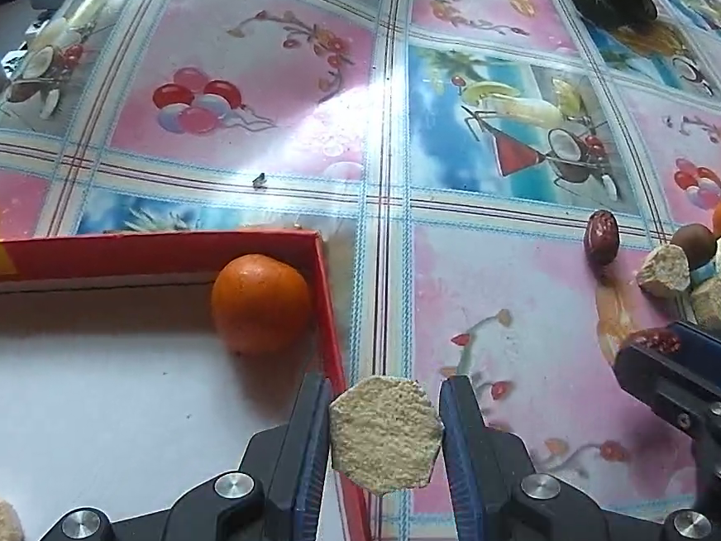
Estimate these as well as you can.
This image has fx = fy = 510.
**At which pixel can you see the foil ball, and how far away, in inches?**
I can't see the foil ball here.

